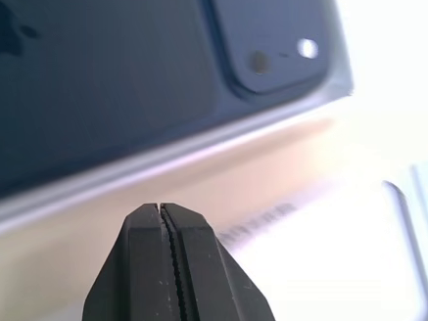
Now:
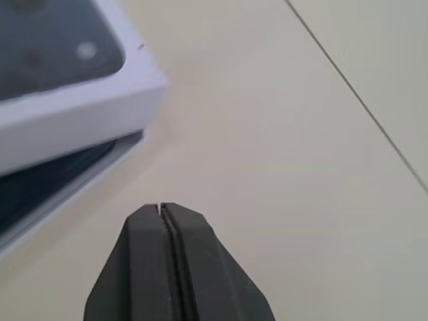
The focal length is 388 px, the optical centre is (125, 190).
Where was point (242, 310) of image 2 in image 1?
on the gripper
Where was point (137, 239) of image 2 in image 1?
on the gripper
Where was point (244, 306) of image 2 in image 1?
on the gripper
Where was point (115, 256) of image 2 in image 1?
on the gripper
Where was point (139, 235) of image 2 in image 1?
on the gripper
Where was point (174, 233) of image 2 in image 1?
on the gripper
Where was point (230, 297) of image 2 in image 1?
on the gripper
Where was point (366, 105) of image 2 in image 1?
out of view
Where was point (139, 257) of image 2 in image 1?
on the gripper
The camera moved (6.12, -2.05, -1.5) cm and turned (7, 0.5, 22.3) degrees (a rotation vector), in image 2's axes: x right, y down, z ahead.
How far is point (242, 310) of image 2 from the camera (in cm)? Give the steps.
Match in image 1: it moves with the camera, so can't triangulate
Estimated depth ≈ 6.3 cm
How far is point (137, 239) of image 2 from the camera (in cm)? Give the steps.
Match in image 1: it moves with the camera, so can't triangulate
Estimated depth ≈ 7.5 cm
